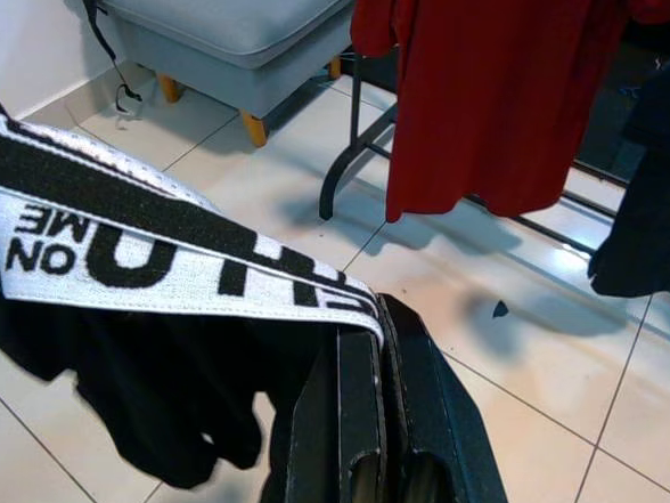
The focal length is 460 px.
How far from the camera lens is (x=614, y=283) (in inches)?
25.58

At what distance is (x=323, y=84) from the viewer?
1335mm

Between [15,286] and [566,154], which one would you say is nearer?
[15,286]

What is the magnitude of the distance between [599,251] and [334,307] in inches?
26.79

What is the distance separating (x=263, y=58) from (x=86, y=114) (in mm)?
625

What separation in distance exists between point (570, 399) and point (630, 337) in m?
0.183

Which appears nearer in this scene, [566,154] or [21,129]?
[21,129]

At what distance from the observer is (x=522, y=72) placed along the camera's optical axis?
2.091 ft

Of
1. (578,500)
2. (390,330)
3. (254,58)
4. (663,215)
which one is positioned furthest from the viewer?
(254,58)

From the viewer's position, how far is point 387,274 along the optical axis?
941 mm

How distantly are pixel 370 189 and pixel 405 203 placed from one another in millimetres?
286

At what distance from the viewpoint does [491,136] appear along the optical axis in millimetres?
730

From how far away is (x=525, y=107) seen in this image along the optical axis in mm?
668

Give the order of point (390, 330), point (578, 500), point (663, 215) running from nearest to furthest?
point (390, 330) → point (663, 215) → point (578, 500)

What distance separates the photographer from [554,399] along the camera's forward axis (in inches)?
30.73

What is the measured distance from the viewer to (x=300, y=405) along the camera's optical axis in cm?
7.3

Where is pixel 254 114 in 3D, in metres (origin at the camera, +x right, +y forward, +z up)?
(-0.181, 1.016, 0.308)

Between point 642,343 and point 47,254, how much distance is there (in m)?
0.981

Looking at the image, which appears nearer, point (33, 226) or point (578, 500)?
point (33, 226)

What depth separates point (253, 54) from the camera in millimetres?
861

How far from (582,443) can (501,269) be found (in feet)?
1.125

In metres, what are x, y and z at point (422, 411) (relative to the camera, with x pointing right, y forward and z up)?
(0.013, 0.070, -0.024)

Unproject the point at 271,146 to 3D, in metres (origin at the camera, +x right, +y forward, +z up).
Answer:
(-0.165, 1.177, 0.273)
